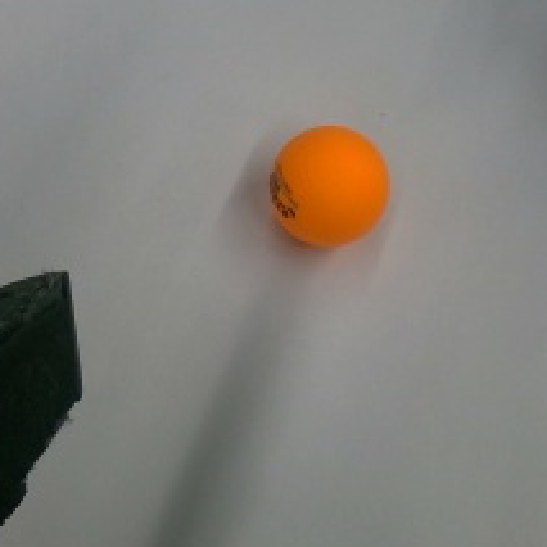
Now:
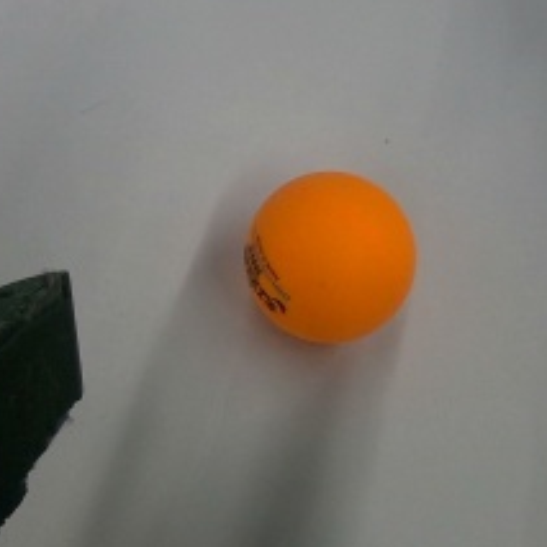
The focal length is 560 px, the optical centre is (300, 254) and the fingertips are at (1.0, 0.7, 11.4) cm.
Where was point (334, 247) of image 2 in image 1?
[331, 173]
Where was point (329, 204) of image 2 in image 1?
[331, 148]
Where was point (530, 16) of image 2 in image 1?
[510, 19]
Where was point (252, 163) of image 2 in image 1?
[279, 123]
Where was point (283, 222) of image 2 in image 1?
[298, 158]
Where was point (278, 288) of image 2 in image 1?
[291, 199]
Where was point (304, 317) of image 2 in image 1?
[307, 222]
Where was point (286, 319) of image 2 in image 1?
[295, 223]
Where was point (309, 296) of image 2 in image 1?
[311, 208]
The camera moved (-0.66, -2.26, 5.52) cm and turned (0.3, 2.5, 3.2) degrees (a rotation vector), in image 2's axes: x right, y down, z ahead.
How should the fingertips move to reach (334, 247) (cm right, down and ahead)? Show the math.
In image 1: (331, 173)
Lens distortion: small
Without the rotation = (331, 173) rotated by (-0.3, -2.5, -3.2) degrees = (302, 175)
Parallax in y = 175 - 247 = -72 px
Pixels from centre = 175 - 254 = -79 px
Depth = (focal length * move down - pixels from centre * move ahead) / parallax = (560 * (-2.26) - (-79) * 5.52) / (-72) = (-1265.6 - (-436.08)) / (-72) = -829.52 / (-72) = 11.5 cm
Right of the camera = (x - centre x) * depth / focal length = (334 - 300) * 11.5 / 560 = 0.7 cm
Down from the camera = (y - centre y) * depth / focal length = (247 - 254) * 11.5 / 560 = -0.1 cm
From the fingertips = (right, down, depth) - fingertips = (0.7, -0.1, 11.5) - (1.0, 0.7, 11.4) = (-0.3, -0.8, 0.1) cm
Between the fingers? maybe
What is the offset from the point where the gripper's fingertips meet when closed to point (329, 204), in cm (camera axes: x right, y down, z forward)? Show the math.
In image 1: (331, 148)
Lens distortion: small
Without the rotation = (331, 148) rotated by (-0.3, -2.5, -3.2) degrees = (301, 150)
Parallax in y = 150 - 204 = -54 px
Pixels from centre = 150 - 254 = -104 px
Depth = (focal length * move down - pixels from centre * move ahead) / parallax = (560 * (-2.26) - (-104) * 5.52) / (-54) = (-1265.6 - (-574.08)) / (-54) = -691.52 / (-54) = 12.8 cm
Right of the camera = (x - centre x) * depth / focal length = (329 - 300) * 12.8 / 560 = 0.7 cm
Down from the camera = (y - centre y) * depth / focal length = (204 - 254) * 12.8 / 560 = -1.1 cm
From the fingertips = (right, down, depth) - fingertips = (0.7, -1.1, 12.8) - (1.0, 0.7, 11.4) = (-0.3, -1.8, 1.4) cm
Between the fingers? no
